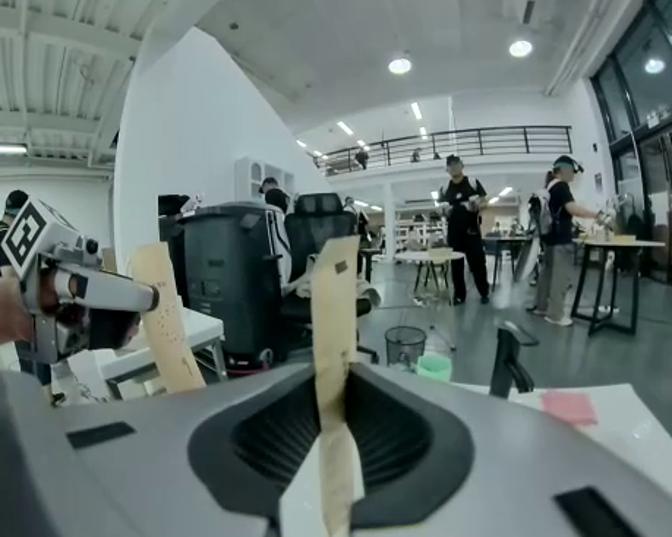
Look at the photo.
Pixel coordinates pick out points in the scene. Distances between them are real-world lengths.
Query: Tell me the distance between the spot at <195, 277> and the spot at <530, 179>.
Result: roughly 6.85 m
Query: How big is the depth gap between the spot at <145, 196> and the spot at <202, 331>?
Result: 0.26 m behind.
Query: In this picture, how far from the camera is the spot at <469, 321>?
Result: About 1.85 m from the camera.
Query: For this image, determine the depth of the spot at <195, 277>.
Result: Approximately 1.26 m.
